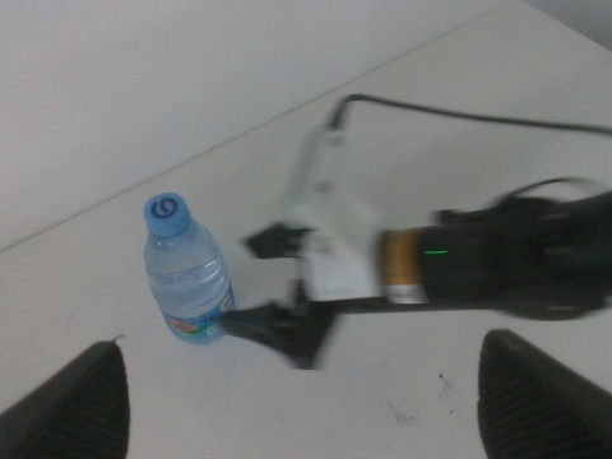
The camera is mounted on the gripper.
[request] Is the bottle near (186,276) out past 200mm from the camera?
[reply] yes
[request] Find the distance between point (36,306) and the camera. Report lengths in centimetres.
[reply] Its depth is about 56cm.
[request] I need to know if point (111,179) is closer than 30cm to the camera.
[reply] no
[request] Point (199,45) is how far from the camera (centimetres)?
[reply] Roughly 58cm from the viewpoint.
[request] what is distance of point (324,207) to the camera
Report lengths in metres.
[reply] I'd estimate 0.36m.
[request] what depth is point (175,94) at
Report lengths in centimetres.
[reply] Close to 61cm.
